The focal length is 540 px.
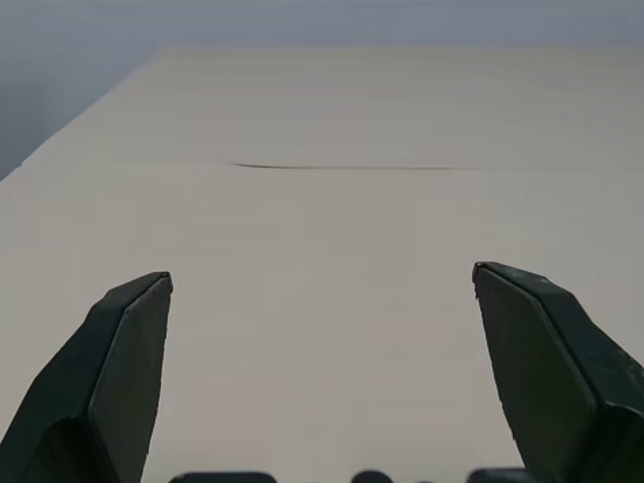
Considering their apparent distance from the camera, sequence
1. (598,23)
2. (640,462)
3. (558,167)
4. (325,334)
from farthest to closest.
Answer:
(598,23) → (558,167) → (325,334) → (640,462)

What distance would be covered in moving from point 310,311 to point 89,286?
0.123 m

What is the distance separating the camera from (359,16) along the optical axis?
1.063 meters

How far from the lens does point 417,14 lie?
1041mm

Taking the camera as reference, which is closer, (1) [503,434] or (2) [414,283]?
(1) [503,434]

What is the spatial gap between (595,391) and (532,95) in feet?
2.252

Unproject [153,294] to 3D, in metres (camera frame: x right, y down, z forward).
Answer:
(-0.036, 0.011, 0.110)

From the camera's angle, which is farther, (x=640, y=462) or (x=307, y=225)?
(x=307, y=225)

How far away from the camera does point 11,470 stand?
0.213 ft

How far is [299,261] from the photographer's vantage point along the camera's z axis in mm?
316

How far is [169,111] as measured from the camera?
0.605m

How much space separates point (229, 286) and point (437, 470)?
14.8cm

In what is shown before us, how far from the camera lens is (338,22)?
1076 mm

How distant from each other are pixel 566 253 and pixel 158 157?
33.3 cm

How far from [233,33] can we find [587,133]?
0.802 m

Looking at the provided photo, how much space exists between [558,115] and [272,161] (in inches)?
13.59

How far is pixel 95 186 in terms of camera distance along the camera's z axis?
410 millimetres

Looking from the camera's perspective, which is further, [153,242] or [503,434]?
[153,242]

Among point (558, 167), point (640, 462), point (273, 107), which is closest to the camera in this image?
point (640, 462)

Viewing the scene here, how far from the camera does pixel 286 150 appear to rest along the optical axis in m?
0.491

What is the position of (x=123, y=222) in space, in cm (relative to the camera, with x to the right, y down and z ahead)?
(-13.5, -1.3, 35.4)

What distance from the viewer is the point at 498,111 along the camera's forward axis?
2.044 feet

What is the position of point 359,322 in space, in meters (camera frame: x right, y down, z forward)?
(0.018, 0.041, 0.265)
